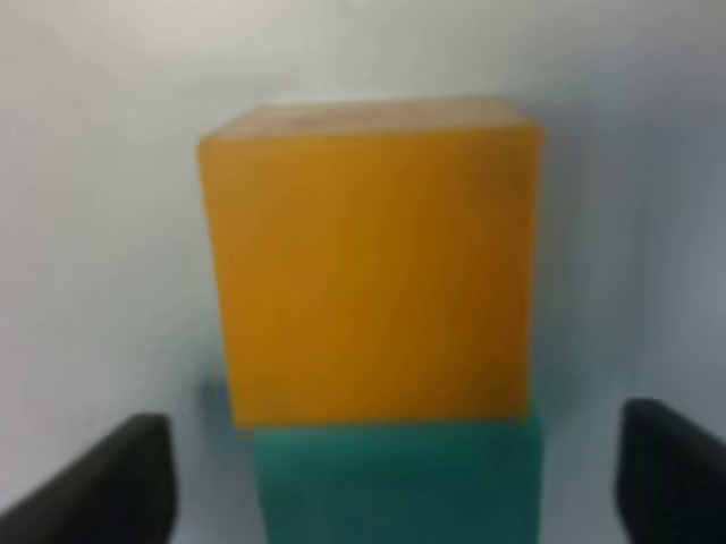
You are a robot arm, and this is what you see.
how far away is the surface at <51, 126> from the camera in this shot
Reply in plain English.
The camera is separated from the surface at <51, 126> by 12.5 centimetres.
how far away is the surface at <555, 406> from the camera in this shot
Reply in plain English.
The camera is separated from the surface at <555, 406> by 14.6 centimetres.
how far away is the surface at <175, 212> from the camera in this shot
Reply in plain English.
The camera is separated from the surface at <175, 212> by 13.0 centimetres.
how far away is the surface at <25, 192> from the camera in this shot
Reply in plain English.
The camera is separated from the surface at <25, 192> by 12.8 centimetres.
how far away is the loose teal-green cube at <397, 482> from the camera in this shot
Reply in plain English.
The camera is separated from the loose teal-green cube at <397, 482> by 10.0 centimetres.
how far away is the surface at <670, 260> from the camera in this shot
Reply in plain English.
The camera is separated from the surface at <670, 260> by 13.9 centimetres.
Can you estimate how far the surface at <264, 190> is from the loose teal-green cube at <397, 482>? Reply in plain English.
In the real scene, the loose teal-green cube at <397, 482> and the surface at <264, 190> are separated by 4.6 centimetres, point to point.
